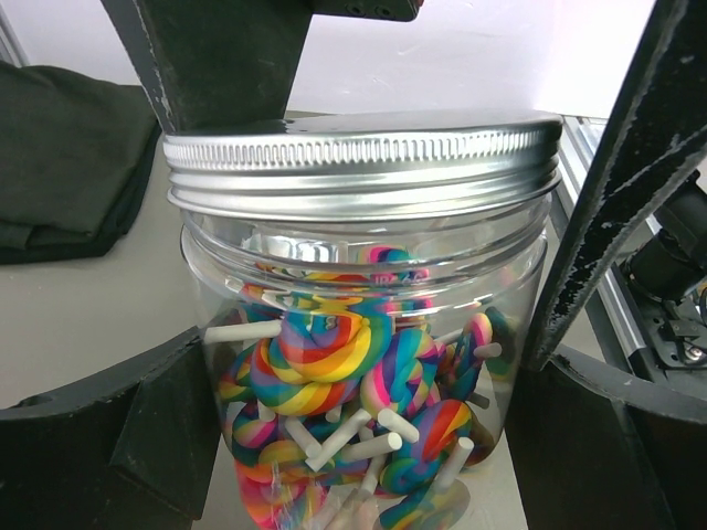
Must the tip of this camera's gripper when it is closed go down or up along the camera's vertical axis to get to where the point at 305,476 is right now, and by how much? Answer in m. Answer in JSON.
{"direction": "down", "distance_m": 0.027}

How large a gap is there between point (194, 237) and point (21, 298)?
1.294 feet

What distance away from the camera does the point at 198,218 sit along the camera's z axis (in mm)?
80

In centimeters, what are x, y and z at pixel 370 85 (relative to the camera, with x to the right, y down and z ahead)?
(1.6, -25.4, 60.6)

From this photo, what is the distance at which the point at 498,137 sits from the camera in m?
0.06

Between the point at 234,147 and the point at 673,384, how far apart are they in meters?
0.48

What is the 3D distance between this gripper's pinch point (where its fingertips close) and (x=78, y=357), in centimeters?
31.2

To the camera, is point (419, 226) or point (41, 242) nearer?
point (419, 226)

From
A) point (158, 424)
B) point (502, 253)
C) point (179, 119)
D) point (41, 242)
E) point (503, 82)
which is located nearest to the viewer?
point (158, 424)

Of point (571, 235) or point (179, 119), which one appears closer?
point (571, 235)

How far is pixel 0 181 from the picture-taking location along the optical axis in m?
0.40

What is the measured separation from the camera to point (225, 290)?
83mm

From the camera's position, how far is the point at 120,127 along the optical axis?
0.46 m

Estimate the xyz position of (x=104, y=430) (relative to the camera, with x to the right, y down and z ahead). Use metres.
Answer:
(-0.027, 0.018, 0.046)

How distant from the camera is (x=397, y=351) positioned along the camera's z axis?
80 millimetres

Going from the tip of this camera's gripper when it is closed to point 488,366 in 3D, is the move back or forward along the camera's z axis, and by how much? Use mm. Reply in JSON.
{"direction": "back", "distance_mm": 57}

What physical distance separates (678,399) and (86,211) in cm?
44.1

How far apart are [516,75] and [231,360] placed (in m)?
0.65

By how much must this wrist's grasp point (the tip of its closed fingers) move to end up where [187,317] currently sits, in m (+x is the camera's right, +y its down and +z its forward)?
(-0.154, 0.027, 0.234)

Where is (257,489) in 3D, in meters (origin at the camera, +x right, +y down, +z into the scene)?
(-0.024, 0.054, 0.104)

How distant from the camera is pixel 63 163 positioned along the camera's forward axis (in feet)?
1.39

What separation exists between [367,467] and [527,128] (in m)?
0.07

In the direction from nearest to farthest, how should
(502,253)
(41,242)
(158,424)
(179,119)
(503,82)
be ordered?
(158,424) < (502,253) < (179,119) < (41,242) < (503,82)

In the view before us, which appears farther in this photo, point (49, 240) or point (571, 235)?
point (49, 240)

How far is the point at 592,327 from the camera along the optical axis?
0.44 m

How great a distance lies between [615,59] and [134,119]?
63.3cm

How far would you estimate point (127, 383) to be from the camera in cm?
8.3
